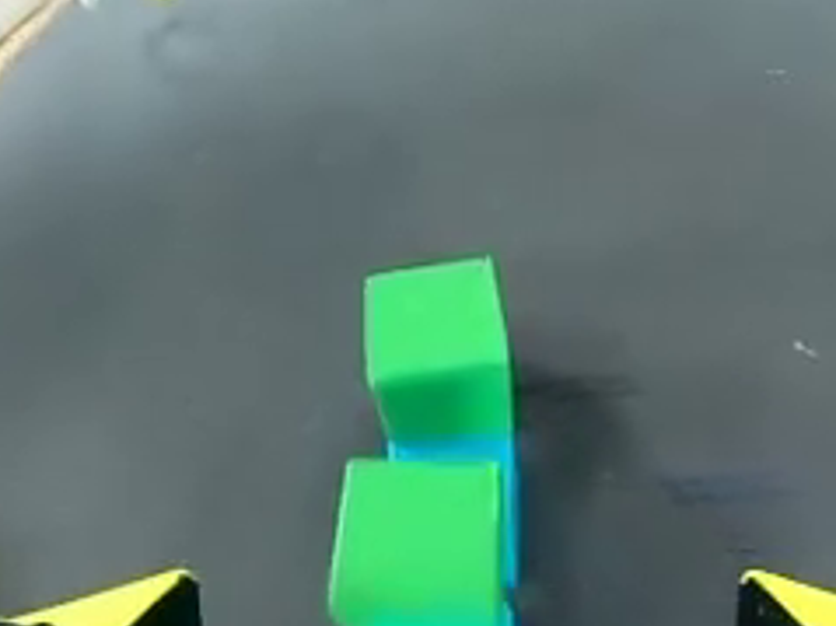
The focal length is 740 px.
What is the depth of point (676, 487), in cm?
19.1
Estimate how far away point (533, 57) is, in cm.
34.3
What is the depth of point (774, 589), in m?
0.092
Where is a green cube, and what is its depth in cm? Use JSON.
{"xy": [438, 347], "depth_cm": 15.4}
